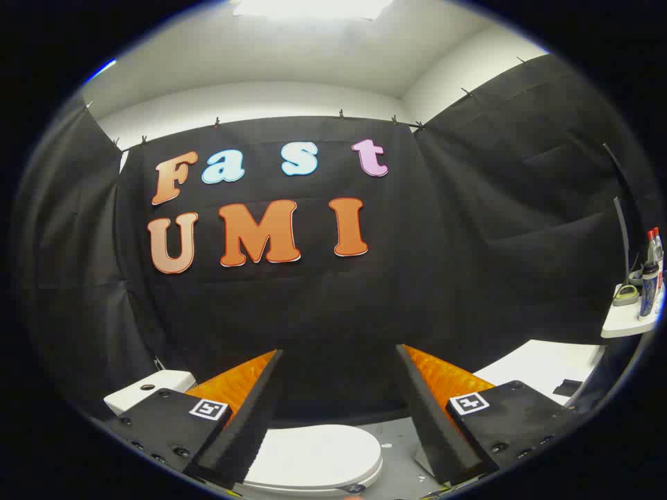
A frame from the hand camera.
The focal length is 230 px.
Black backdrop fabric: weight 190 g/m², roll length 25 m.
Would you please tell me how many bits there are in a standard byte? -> Eight bits
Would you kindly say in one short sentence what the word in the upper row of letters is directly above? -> The word "Fast" is directly above the letters "UMI".
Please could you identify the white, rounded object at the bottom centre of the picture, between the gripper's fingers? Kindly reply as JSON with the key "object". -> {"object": "toilet lid"}
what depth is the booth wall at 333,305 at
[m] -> Approximately 1.063 meters
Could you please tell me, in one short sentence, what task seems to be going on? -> A two-fingered gripper is being held open near a toilet, perhaps to handle its lid.
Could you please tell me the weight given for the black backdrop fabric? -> 190 g/m²
